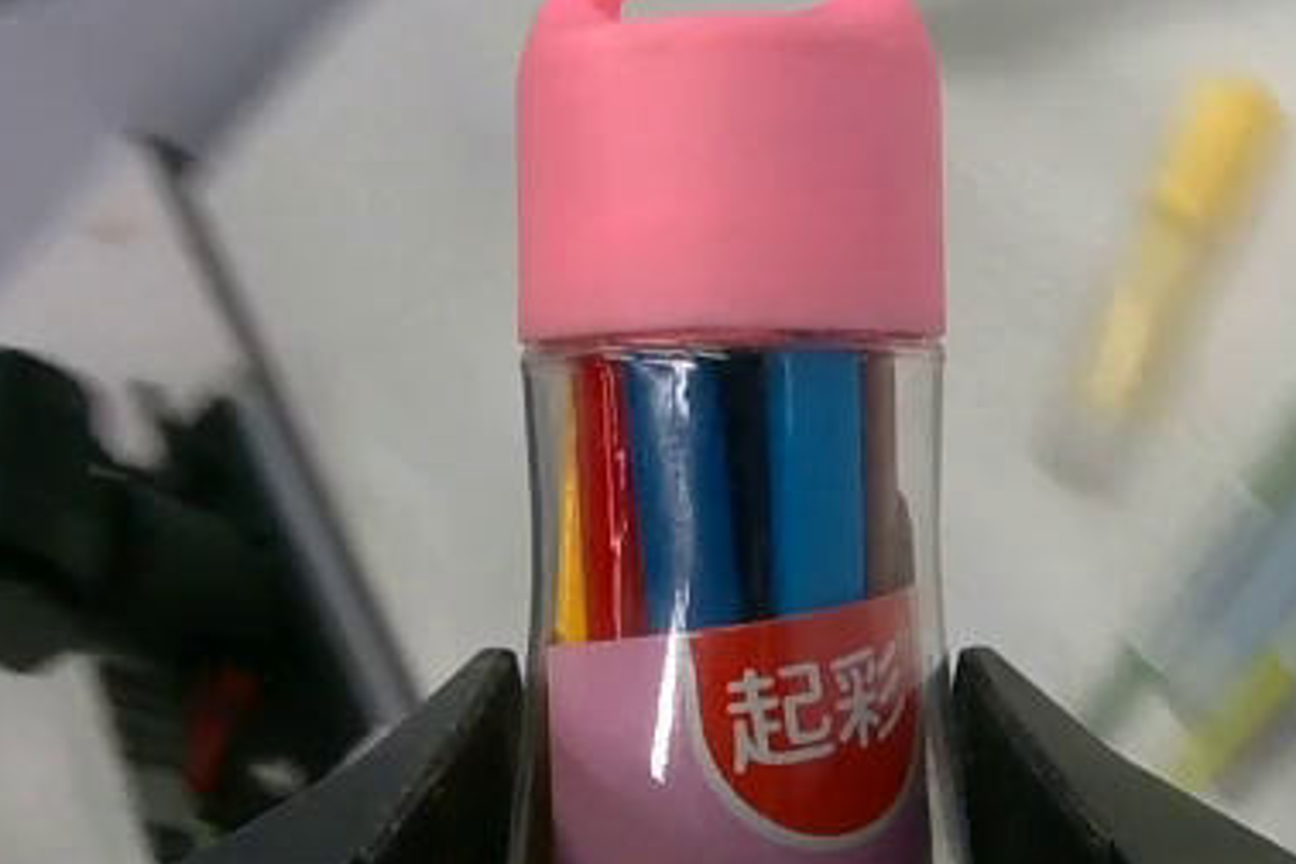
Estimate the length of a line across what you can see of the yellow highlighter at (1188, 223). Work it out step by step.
True size ~ 11.1 cm
Edge pixels: (1078, 481), (1250, 80)
Size in pixels = sqrt((1250 - 1078)**2 + (481 - 80)**2) = 436 px
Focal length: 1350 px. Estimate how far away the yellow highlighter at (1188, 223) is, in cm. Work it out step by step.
Distance from the camera = focal length * true size / size in pixels = 1350 * 11.1 / 436 = 34.4 cm
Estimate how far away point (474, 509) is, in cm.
43.7
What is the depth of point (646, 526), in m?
0.123
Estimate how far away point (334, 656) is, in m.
0.443
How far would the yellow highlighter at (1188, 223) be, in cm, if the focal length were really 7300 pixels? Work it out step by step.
Distance from the camera = focal length * true size / size in pixels = 7300 * 11.1 / 436 = 185.8 cm
